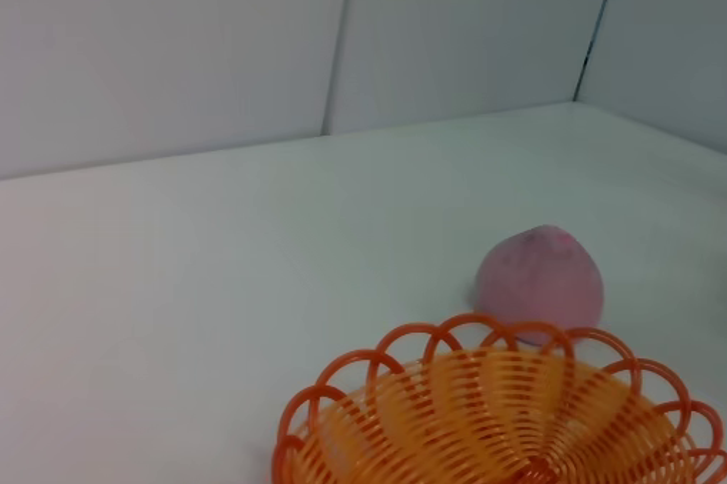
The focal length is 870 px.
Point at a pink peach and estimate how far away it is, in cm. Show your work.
Pixel: (540, 283)
Edges: (478, 269), (602, 282)
Size in pixels = √((602 - 478)² + (282 - 269)²) = 125 px
Actual size ≈ 6.1 cm
Distance from the camera = focal length × actual size / size in pixels = 870 × 6.1 / 125 = 42.5 cm
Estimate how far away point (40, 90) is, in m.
0.458
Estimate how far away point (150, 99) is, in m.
0.511
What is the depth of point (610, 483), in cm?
32.2
